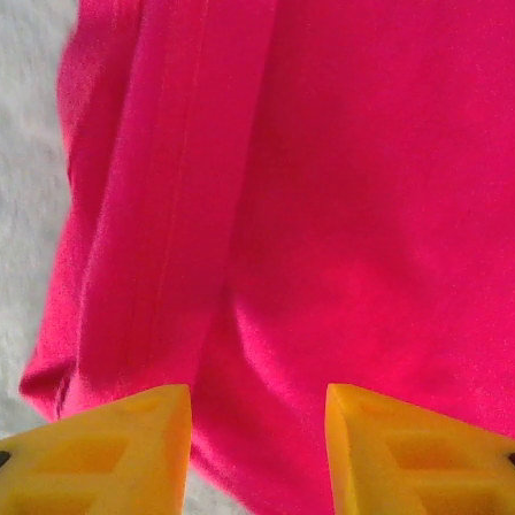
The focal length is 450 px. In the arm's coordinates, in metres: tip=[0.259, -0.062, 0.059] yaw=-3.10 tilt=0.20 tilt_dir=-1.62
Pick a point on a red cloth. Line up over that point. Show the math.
Red cloth: pixel (341, 169)
Where the gripper would land: (255, 336)
Offset right in the image ≈ 0.024 m
Offset up in the image ≈ 0.045 m
Image right, in the arm's axes = (cos(yaw), sin(yaw)) = (cos(-3.10), sin(-3.10)) = (-0.999, -0.042)
Image up, in the arm's axes = (-sin(yaw), cos(yaw)) = (0.042, -0.999)
Move = offset right · image right + offset up · image up = 0.024 · (-0.999, -0.042) + 0.045 · (0.042, -0.999) = (-0.022, -0.046) m
Target = tip + move = (0.259, -0.062) + (-0.022, -0.046) = (0.237, -0.108) m
Distance to move = √((-0.022)² + (-0.046)²) = 0.051 m
Lined up to begin with (within 0.02 m)? 0.051 ≥ 0.02, so no
